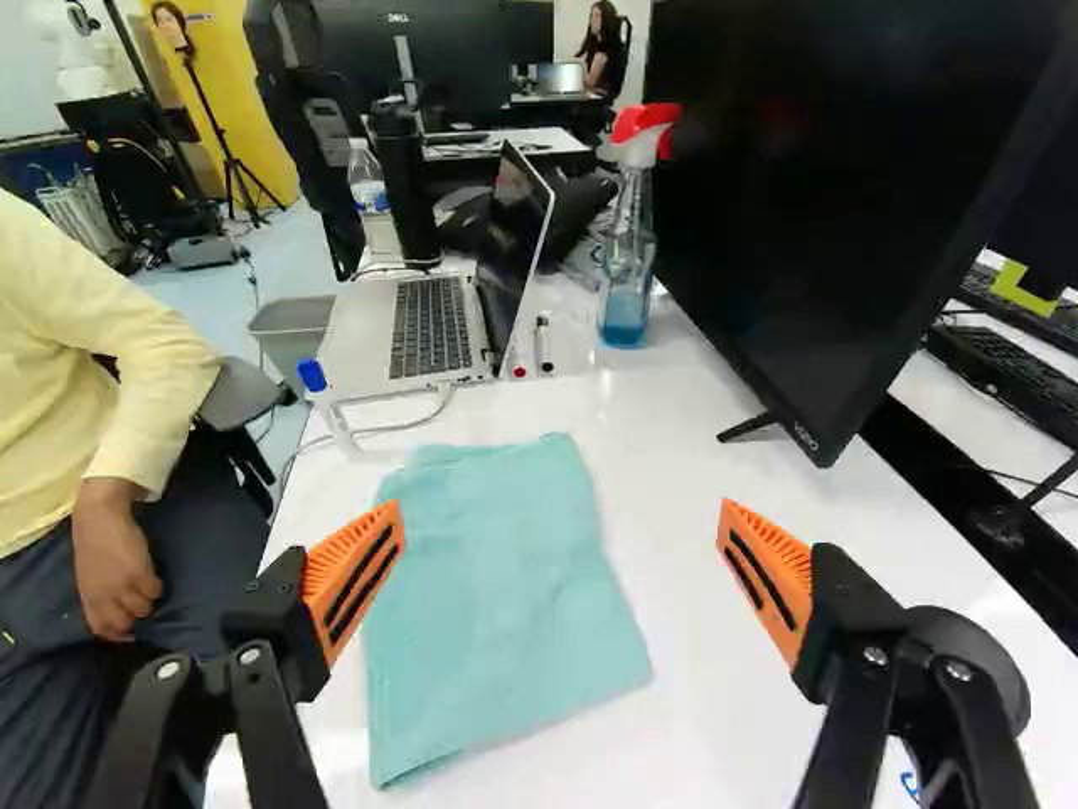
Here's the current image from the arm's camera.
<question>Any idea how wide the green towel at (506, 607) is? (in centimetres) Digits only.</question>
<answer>18.7</answer>
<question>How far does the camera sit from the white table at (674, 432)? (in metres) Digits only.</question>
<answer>0.438</answer>
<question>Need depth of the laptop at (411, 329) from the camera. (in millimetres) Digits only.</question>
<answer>564</answer>
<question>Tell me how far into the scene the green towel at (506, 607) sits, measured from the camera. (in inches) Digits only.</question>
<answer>11.4</answer>
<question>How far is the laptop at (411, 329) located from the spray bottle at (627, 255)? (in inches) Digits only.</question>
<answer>12.1</answer>
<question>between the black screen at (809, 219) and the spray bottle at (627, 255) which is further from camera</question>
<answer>spray bottle</answer>
